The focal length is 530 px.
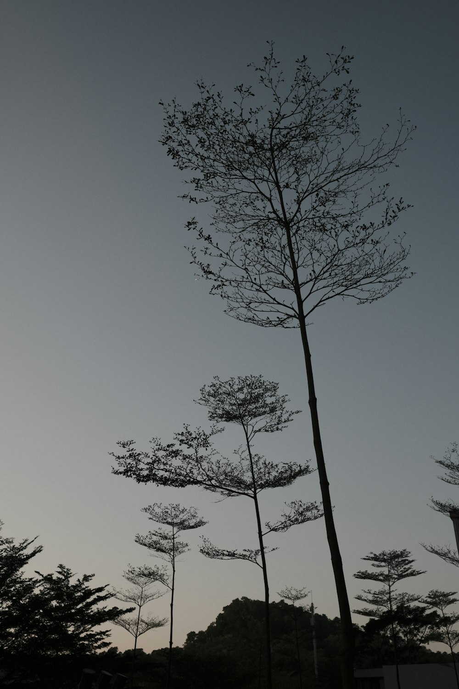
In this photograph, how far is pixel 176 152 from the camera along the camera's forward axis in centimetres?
689

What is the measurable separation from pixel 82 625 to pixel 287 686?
16.5 metres

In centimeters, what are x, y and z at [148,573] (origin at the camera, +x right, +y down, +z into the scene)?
(-377, 1060, 2431)

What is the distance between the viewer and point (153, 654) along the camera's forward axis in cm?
4275

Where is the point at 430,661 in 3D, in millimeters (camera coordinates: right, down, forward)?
(13072, 20555, 34156)

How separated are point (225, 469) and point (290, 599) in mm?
21903

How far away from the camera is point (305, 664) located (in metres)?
39.2

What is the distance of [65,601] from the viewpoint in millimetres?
20391

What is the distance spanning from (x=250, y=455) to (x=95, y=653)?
10170 mm

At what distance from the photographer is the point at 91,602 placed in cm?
2081

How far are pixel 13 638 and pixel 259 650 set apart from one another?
3401 centimetres

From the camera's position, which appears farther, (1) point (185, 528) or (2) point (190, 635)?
(2) point (190, 635)

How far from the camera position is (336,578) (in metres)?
4.90

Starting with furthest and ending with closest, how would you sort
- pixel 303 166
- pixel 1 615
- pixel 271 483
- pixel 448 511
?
1. pixel 448 511
2. pixel 271 483
3. pixel 1 615
4. pixel 303 166

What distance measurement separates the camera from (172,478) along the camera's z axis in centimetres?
974

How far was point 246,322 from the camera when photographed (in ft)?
23.0

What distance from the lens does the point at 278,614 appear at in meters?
53.4

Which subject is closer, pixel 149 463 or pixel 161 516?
pixel 149 463

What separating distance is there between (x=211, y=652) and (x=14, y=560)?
32448mm

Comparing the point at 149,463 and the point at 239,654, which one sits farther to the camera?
the point at 239,654

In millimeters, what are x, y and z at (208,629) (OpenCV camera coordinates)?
(-2271, 30360, 55969)

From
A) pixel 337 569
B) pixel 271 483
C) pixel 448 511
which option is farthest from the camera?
pixel 448 511

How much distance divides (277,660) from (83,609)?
25.8m
